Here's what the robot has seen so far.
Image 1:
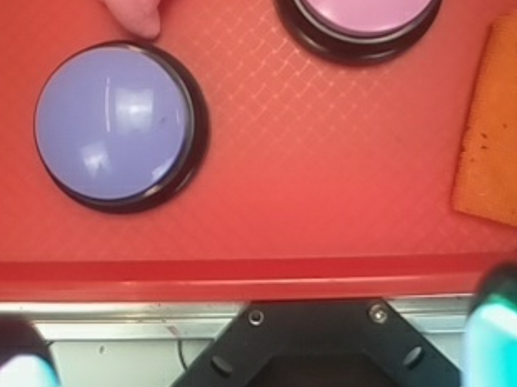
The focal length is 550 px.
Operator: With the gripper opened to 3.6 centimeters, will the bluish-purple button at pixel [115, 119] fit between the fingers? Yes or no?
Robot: No.
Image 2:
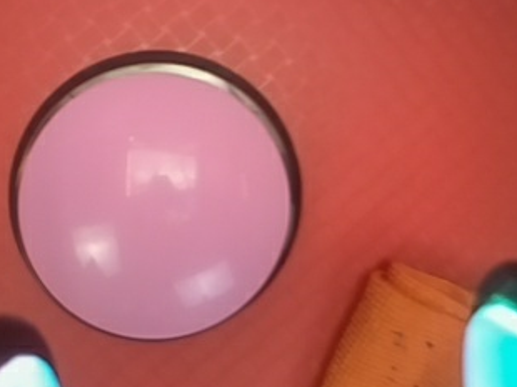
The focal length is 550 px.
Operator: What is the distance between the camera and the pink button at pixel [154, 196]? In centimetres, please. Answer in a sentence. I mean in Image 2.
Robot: The pink button at pixel [154, 196] is at a depth of 14.7 centimeters.
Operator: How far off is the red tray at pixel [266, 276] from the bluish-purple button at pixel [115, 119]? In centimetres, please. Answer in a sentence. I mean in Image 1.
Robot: The vector from the bluish-purple button at pixel [115, 119] to the red tray at pixel [266, 276] has a length of 10.7 centimeters.
